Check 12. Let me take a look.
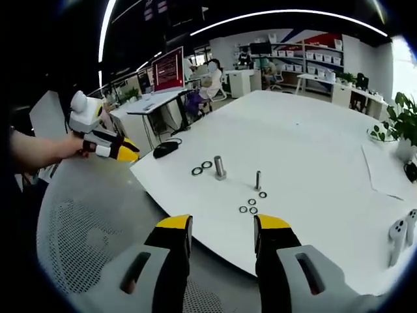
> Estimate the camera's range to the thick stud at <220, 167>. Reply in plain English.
I'd say 0.36 m.
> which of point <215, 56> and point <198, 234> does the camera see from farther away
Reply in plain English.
Point <215, 56> is farther.
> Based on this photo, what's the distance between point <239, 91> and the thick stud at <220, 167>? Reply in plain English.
The distance is about 3.71 m.
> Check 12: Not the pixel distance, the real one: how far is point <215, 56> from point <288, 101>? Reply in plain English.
About 5.97 m, straight-line.
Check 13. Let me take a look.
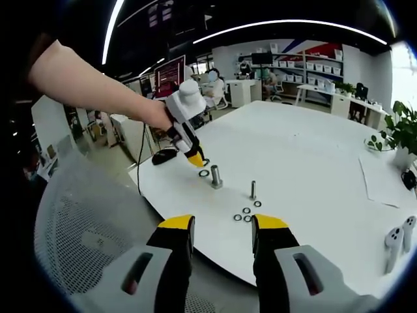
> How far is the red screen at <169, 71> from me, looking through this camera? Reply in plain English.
Approximately 0.68 m.
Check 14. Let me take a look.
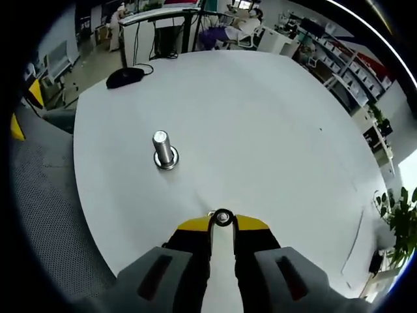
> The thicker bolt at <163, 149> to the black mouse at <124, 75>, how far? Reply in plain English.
~0.27 m
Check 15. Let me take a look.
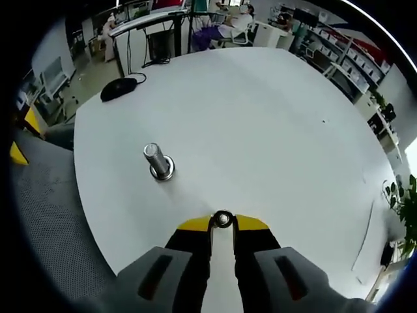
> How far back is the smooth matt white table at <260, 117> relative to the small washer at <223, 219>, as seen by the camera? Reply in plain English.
That's about 0.15 m.
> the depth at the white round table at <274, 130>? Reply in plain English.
Close to 0.26 m.
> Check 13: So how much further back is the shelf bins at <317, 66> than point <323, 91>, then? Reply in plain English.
Just about 1.16 m.
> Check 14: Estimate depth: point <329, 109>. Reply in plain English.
It's roughly 0.45 m from the lens.
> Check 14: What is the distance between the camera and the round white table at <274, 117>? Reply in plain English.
0.30 m, roughly.
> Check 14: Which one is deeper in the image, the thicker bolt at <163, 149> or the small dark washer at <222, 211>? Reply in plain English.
I'd go with the thicker bolt.
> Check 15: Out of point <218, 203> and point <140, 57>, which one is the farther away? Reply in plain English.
The more distant is point <140, 57>.
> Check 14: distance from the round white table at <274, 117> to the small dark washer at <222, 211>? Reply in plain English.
I'd say 0.26 m.
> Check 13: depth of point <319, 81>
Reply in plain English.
3.49 m.
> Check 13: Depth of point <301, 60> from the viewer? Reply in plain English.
Its depth is about 3.58 m.
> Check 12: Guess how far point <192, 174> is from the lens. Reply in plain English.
Approximately 0.41 m.
